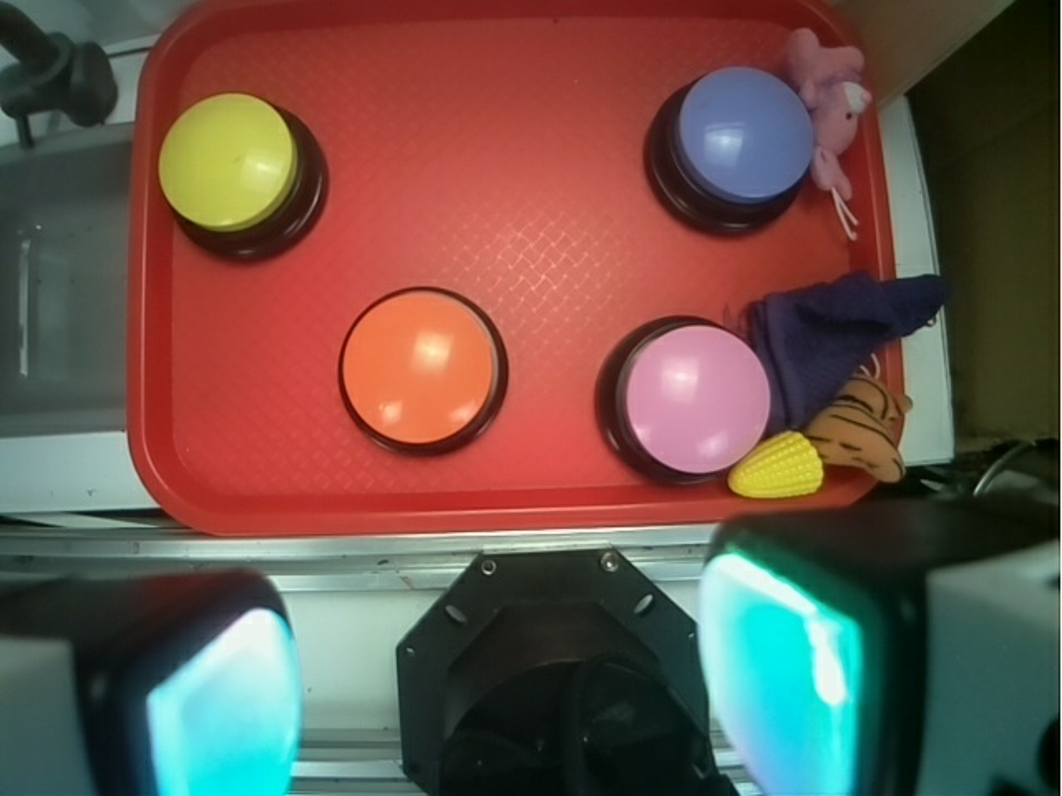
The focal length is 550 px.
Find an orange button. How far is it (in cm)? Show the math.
Pixel: (422, 365)
Edges: (340, 361), (506, 377)
Size in pixels = √((506 - 340)² + (377 - 361)²) = 167 px
Actual size ≈ 8.0 cm
Depth = focal length × actual size / size in pixels = 550 × 8.0 / 167 = 26.3 cm
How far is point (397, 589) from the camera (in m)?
0.283
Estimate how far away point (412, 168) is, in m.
0.297
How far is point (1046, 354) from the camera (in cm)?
24.5
